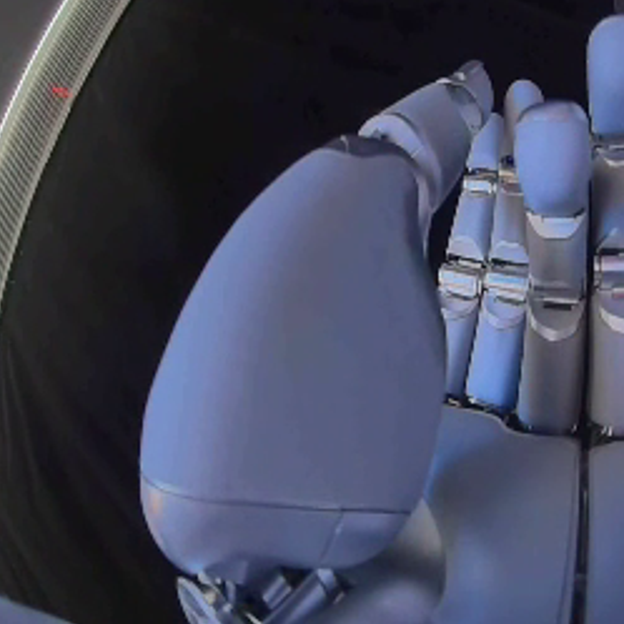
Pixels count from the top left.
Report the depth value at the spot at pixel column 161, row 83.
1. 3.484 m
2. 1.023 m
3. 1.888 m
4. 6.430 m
2
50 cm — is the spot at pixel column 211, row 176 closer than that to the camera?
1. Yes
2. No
2
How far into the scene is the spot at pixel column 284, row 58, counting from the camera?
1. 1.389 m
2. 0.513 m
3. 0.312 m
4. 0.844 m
4
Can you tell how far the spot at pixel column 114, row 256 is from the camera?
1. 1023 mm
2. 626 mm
1
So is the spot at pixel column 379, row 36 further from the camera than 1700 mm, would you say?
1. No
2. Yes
1
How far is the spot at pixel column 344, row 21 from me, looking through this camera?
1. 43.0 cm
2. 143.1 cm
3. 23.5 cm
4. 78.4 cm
4
